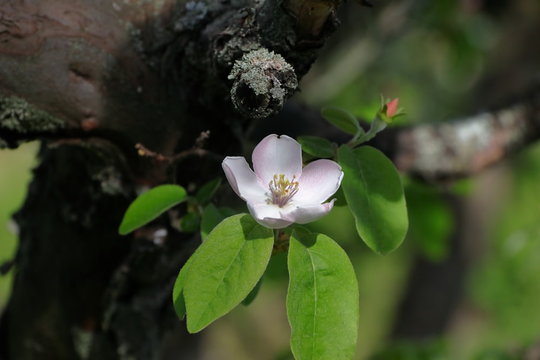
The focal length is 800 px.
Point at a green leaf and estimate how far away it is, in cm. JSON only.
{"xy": [225, 269], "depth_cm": 29.1}
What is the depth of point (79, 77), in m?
0.375
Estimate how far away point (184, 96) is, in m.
0.389
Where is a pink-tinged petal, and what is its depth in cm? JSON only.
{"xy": [277, 157], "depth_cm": 32.3}
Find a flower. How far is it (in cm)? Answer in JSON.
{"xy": [283, 183], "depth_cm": 32.2}
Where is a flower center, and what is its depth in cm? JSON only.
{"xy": [282, 189], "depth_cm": 32.1}
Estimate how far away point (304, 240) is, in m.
0.304
